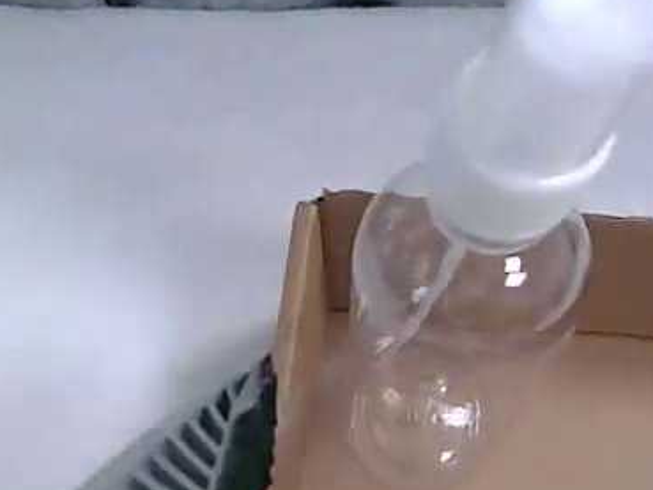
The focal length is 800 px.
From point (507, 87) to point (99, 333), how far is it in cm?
16.6

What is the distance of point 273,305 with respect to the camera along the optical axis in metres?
0.238

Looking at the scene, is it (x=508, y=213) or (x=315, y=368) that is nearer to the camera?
(x=508, y=213)

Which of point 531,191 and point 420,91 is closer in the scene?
point 531,191

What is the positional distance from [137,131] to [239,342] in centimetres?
9.0

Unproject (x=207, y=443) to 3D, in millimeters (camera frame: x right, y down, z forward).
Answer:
(-16, 27, 108)

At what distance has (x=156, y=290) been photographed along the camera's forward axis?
0.241m

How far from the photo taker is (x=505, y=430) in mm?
212

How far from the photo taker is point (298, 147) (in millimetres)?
273

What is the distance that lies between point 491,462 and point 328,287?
6.4 centimetres

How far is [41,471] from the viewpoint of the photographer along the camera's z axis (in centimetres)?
21.0

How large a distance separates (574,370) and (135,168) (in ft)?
0.502

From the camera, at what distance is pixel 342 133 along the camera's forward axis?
276 mm

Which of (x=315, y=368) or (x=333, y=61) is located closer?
(x=315, y=368)

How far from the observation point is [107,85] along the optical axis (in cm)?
28.9

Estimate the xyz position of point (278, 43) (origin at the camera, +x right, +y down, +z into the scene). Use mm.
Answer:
(-18, -75, 298)

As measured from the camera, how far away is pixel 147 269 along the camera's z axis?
246 mm

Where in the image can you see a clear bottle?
(462, 278)
